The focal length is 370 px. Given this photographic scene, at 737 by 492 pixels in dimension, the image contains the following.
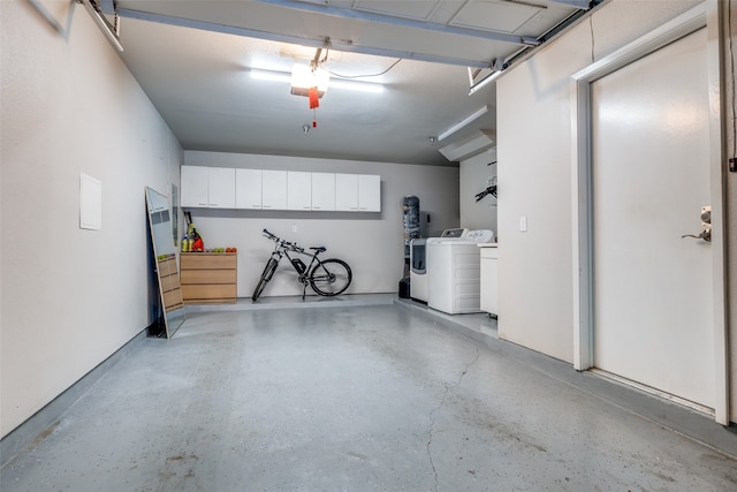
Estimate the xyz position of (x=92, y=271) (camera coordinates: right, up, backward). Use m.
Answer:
(-1.84, -0.17, -2.45)

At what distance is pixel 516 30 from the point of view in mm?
2289

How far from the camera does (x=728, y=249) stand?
158cm

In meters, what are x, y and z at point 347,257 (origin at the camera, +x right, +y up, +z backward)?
(-0.38, -0.21, -6.59)

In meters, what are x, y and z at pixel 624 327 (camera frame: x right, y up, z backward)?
(1.51, -0.48, -2.15)

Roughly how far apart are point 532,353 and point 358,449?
5.62 ft

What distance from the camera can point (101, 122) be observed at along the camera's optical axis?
103 inches

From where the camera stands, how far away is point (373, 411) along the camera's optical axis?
1.99m

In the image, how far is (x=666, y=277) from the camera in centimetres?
191

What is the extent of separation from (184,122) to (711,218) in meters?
5.10

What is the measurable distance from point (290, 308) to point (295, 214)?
5.65ft

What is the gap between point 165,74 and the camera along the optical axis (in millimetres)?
3342

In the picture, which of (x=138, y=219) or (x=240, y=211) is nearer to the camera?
(x=138, y=219)

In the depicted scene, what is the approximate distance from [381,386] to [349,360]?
2.01 feet

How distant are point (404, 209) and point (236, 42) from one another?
4098 millimetres

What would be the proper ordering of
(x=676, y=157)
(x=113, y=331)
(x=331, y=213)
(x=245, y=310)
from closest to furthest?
(x=676, y=157)
(x=113, y=331)
(x=245, y=310)
(x=331, y=213)

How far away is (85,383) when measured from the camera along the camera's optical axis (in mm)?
2270

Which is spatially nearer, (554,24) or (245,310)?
(554,24)

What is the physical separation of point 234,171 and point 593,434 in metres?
5.54

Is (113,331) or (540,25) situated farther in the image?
(113,331)

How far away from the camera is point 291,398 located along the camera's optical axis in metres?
2.18

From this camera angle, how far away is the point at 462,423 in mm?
1846

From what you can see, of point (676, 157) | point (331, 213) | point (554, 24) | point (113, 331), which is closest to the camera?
point (676, 157)
